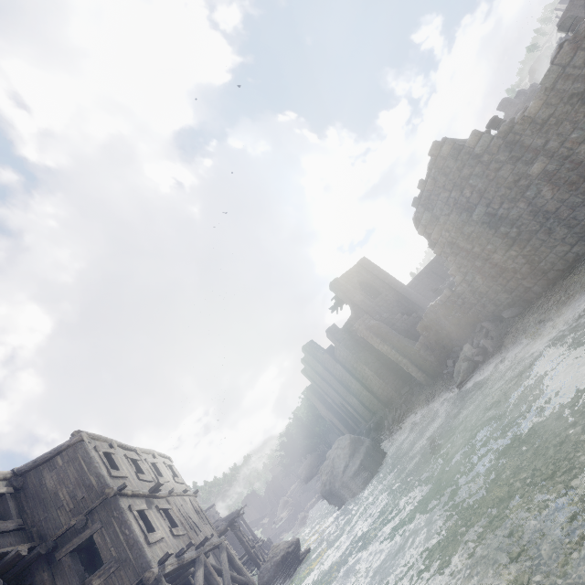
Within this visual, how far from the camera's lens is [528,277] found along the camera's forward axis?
12945 mm

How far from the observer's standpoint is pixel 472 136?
11.6 meters

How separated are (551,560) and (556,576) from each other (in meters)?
0.29

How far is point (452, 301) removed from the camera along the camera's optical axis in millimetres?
16672

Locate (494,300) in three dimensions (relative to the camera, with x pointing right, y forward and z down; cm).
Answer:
(1019, 1472, 39)

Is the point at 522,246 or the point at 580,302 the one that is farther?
the point at 522,246

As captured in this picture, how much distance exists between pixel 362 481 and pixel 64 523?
1979 centimetres

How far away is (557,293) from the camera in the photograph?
11.5 m

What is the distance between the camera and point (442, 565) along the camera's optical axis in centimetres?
670

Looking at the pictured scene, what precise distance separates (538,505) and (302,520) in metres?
41.4

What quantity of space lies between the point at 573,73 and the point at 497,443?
1141 cm

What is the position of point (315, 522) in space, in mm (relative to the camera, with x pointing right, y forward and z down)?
(2223, 27891, 21920)

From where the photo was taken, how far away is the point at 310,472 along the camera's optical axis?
68.6 m

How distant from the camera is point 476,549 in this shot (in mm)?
6102

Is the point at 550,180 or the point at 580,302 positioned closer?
the point at 580,302

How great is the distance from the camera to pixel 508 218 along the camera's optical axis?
1226cm

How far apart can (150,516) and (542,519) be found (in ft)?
40.4

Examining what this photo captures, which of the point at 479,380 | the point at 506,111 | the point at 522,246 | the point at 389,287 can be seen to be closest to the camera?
the point at 522,246

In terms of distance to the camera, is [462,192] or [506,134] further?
[462,192]

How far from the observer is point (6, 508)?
9352 mm

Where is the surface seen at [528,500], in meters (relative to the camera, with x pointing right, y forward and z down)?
(4.74, 5.87, 4.17)

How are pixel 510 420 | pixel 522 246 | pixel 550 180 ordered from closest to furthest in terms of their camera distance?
pixel 510 420, pixel 550 180, pixel 522 246

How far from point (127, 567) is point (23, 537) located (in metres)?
3.41
